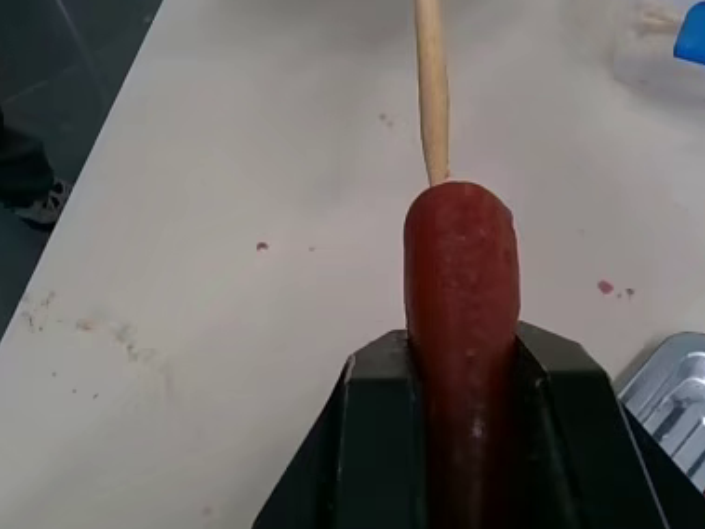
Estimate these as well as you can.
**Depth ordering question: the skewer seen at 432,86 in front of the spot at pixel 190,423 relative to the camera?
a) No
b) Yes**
b

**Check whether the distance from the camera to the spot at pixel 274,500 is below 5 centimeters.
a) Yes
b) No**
b

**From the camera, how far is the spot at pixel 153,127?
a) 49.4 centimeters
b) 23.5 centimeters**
b

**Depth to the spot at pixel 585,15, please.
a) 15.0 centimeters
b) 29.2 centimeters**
b

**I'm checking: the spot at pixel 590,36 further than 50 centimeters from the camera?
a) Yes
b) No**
b

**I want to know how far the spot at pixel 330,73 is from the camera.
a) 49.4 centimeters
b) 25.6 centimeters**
b

